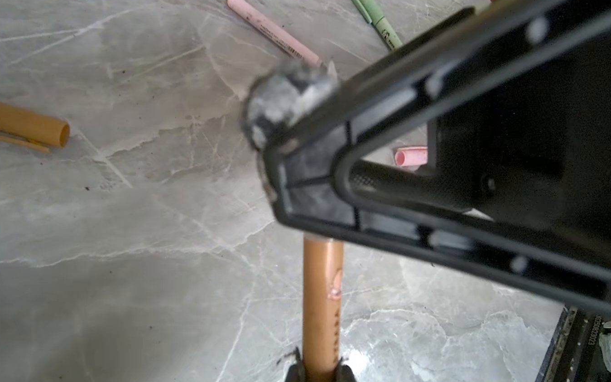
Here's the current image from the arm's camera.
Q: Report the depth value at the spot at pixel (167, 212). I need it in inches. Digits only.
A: 7.2
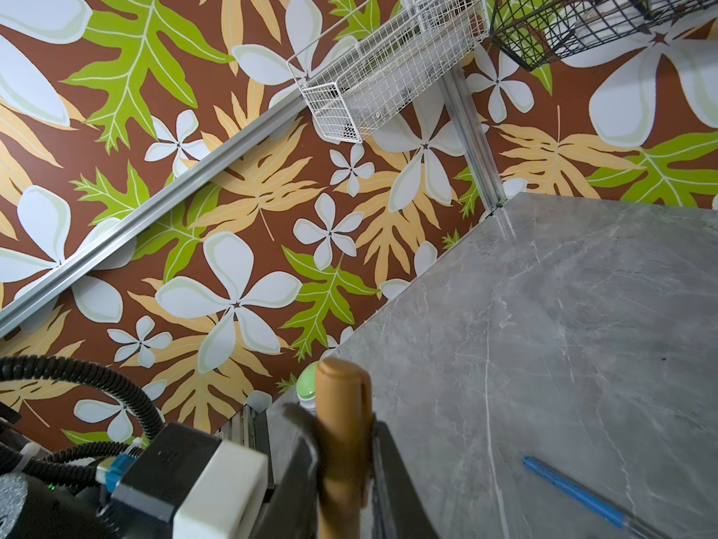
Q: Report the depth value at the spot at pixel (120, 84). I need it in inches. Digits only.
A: 17.1
